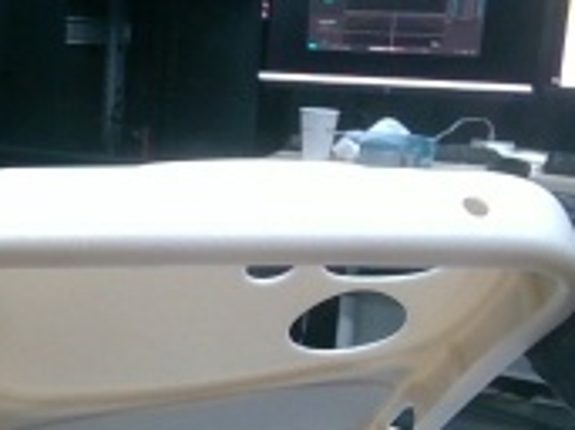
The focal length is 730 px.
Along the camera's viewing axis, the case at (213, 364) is 96 mm out.
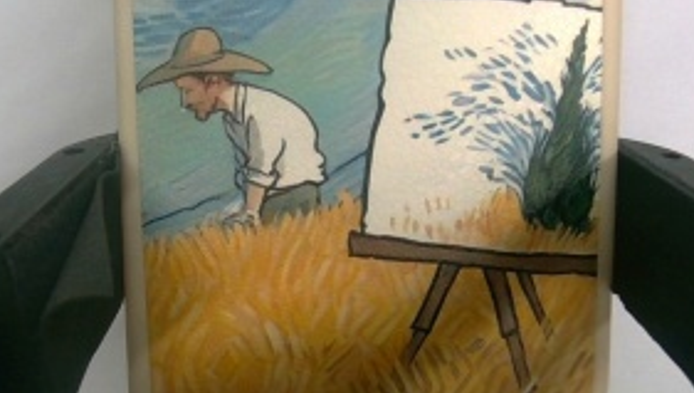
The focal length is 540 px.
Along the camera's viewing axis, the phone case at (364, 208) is 77 mm out.
